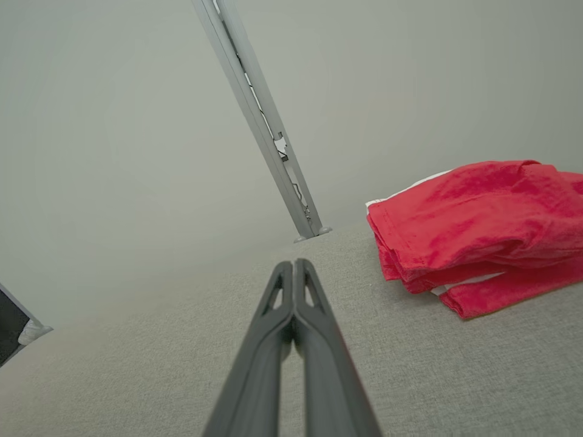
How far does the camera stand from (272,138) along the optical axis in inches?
28.60

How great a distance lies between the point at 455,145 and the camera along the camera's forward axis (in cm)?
68.9

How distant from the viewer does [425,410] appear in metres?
0.177

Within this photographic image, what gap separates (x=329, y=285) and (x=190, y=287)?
0.278 m

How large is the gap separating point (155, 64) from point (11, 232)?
0.690 meters

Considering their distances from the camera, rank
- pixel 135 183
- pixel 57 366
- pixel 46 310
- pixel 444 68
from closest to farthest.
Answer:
pixel 57 366, pixel 444 68, pixel 135 183, pixel 46 310

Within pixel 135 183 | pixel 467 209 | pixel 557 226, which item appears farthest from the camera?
pixel 135 183

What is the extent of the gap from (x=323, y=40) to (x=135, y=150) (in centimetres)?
51.1

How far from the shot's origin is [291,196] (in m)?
0.768

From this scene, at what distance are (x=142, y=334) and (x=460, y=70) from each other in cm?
77.0

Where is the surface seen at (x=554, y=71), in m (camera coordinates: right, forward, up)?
(0.540, 0.615, 0.302)

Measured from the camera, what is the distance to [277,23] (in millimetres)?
640

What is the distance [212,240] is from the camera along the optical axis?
0.828m

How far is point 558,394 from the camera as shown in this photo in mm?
154

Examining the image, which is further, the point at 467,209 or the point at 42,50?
the point at 42,50

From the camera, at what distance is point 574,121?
64.4 cm

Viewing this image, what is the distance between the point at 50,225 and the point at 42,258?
0.132m

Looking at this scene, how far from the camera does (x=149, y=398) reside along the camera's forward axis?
29.2cm

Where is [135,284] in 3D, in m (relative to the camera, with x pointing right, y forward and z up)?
(-0.483, 0.907, -0.204)

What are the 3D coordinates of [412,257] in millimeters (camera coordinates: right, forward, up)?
(99, 244, -32)

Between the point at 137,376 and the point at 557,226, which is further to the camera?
the point at 137,376

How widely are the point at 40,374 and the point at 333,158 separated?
27.62 inches

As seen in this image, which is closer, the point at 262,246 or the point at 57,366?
the point at 57,366
